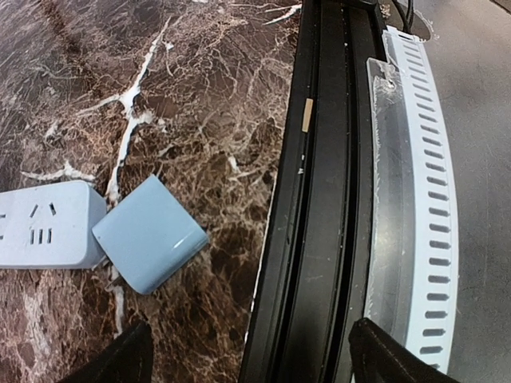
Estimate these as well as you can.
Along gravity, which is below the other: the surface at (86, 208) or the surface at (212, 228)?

surface at (212, 228)

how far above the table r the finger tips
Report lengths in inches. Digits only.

1.4

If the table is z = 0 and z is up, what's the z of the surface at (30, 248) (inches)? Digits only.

1.1

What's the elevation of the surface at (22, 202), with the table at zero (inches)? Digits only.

1.1

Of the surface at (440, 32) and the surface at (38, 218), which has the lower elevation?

surface at (440, 32)

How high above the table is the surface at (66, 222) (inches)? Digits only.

1.1

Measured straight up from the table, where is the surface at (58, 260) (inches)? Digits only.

1.1

